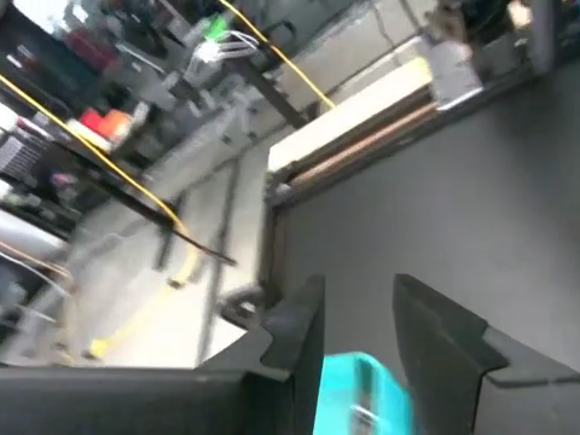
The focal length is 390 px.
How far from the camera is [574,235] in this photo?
0.302 m

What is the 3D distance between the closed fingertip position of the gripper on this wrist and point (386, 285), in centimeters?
31.3

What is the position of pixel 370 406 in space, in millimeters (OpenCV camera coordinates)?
(71, 167, 338)

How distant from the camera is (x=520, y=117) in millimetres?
399

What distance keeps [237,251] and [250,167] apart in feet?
2.373

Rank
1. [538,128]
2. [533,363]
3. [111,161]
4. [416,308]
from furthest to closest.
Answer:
[111,161] → [538,128] → [416,308] → [533,363]

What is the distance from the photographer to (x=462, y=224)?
38.1 cm

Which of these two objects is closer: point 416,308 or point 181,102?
point 416,308

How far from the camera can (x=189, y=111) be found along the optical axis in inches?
138.00

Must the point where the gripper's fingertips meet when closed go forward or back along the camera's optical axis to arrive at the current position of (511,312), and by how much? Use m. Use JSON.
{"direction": "forward", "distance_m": 0.196}

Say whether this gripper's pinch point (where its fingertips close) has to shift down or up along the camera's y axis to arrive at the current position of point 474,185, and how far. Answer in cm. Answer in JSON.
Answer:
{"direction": "up", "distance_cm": 5.4}

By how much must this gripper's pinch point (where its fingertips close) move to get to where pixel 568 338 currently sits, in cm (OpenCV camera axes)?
(18.5, 6.9, 16.0)

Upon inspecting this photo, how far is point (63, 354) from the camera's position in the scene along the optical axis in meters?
3.098

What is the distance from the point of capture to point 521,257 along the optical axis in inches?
12.67

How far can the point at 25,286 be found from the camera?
3.633m

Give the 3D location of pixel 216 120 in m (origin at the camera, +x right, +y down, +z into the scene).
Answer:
(-0.637, -0.859, 3.530)

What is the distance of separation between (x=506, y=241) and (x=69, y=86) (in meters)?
3.947

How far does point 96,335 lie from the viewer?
9.553 ft

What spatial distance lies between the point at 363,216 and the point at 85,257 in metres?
4.189

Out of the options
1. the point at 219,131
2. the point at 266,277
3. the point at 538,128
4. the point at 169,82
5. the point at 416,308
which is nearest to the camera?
the point at 416,308

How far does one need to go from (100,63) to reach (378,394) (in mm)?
3863

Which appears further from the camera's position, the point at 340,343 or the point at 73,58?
the point at 73,58

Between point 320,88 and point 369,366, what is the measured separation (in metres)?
2.847

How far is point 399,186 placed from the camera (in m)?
0.467

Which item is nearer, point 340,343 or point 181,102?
point 340,343

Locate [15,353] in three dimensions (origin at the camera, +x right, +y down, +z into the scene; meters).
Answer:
(-2.519, 1.254, 3.770)

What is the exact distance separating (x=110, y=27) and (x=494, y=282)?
363.8 cm
